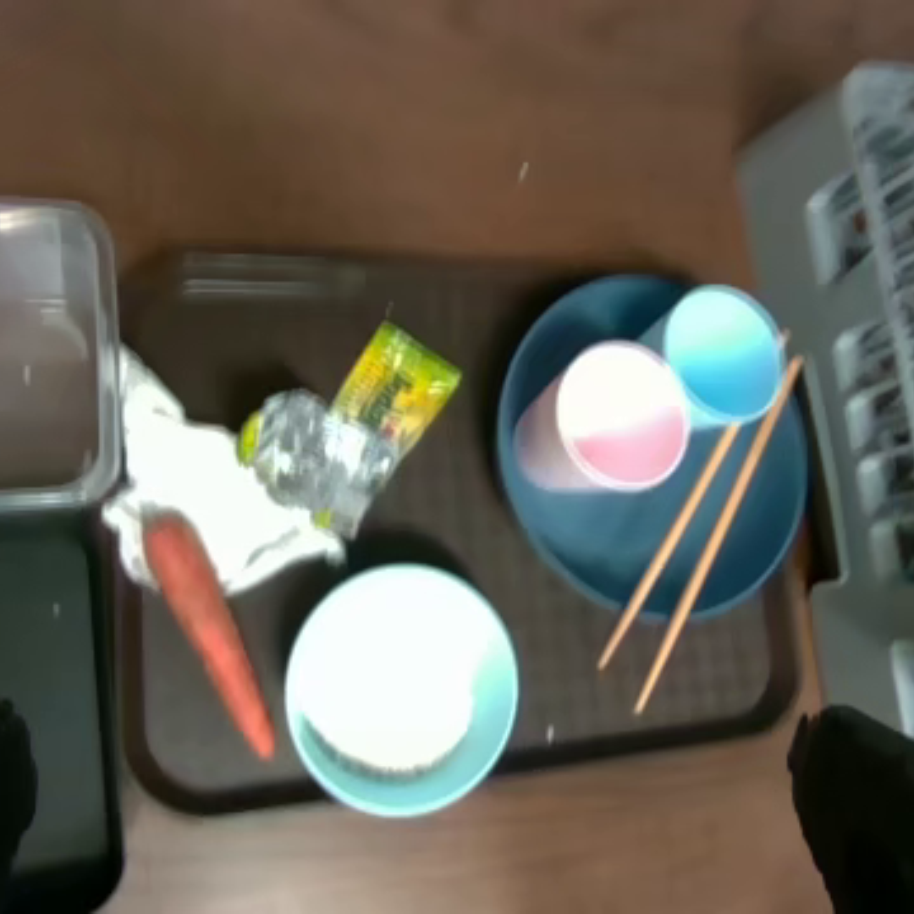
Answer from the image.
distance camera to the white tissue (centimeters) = 43.2
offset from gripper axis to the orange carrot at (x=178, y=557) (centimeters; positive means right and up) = [-11.7, -15.3]
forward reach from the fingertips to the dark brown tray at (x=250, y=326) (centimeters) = 38.6
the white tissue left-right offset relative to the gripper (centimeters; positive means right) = -11.7
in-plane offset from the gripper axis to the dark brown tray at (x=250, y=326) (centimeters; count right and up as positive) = [-9.4, -6.8]
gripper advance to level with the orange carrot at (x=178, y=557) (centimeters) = 27.6
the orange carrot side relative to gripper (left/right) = left
